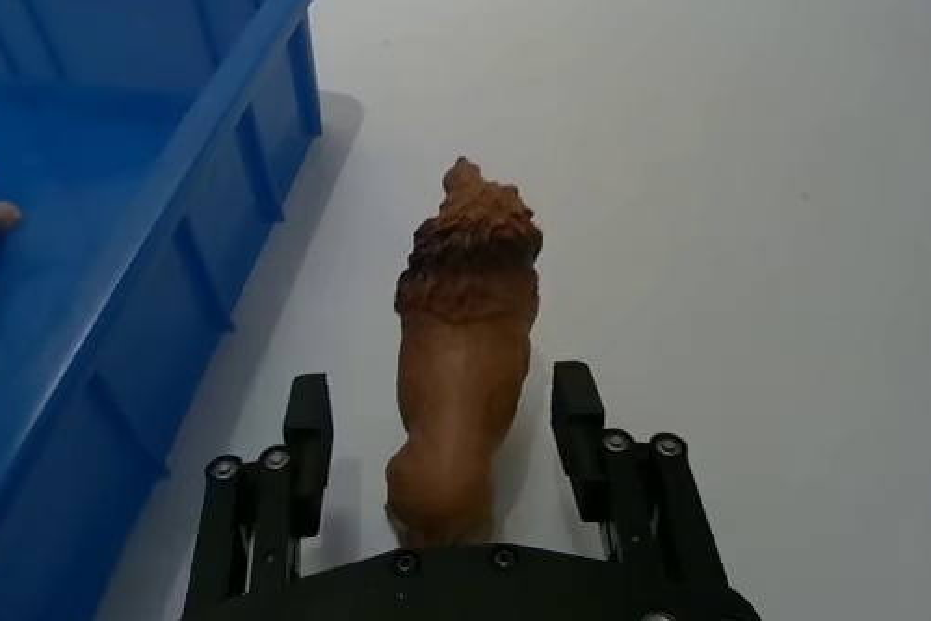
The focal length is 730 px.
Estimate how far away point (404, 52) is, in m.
0.332
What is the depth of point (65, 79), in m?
0.307
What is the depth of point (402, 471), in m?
0.144
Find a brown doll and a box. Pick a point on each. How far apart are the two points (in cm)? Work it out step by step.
Brown doll: pixel (467, 289), depth ≈ 16.1 cm
Box: pixel (231, 190), depth ≈ 21.4 cm
Offset across the image ≈ 7.0 cm
Depth offset = 21.4 − 16.1 = 5.3 cm
Straight-line distance = √(offset across the image² + depth offset²) = √(7.0² + 5.3²) = 8.8 cm
